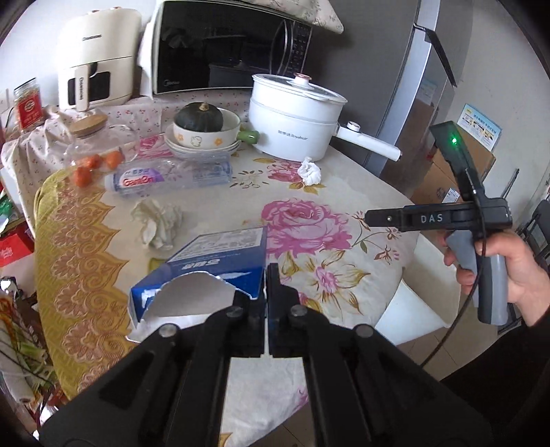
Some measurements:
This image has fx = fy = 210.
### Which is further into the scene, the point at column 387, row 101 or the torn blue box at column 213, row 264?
point at column 387, row 101

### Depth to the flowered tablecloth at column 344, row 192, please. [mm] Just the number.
440

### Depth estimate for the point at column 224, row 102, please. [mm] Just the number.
538

